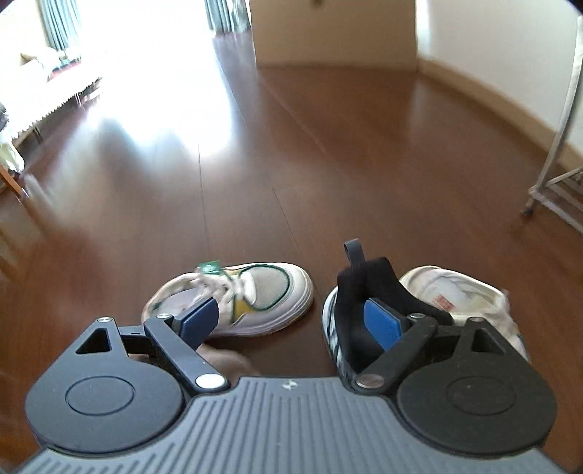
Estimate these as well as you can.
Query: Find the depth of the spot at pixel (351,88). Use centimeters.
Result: About 76.0 centimeters.
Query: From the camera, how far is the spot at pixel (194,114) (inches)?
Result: 30.7 inches or so.
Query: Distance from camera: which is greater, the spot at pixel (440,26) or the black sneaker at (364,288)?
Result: The spot at pixel (440,26), by depth.
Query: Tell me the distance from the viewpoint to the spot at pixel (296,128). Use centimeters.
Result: 63.1 centimeters.
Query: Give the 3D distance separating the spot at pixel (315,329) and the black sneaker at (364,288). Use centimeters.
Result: They're about 15.3 centimeters apart.
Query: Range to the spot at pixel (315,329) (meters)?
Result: 0.336 meters from the camera.
